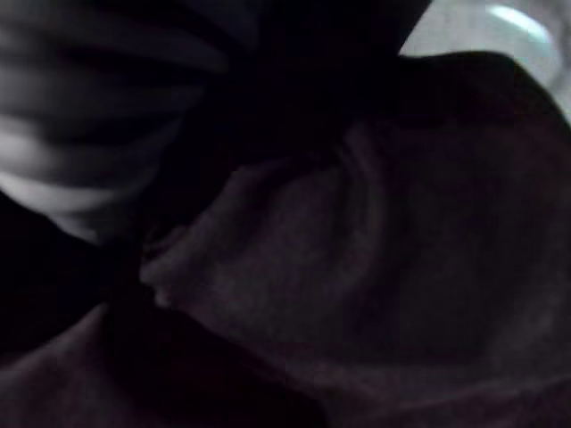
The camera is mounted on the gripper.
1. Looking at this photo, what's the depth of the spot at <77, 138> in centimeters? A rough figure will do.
5 cm.
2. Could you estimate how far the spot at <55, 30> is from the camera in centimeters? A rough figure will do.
4 cm.
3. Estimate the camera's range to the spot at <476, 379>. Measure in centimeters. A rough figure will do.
7 cm.
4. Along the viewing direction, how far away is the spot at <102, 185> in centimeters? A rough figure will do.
7 cm.
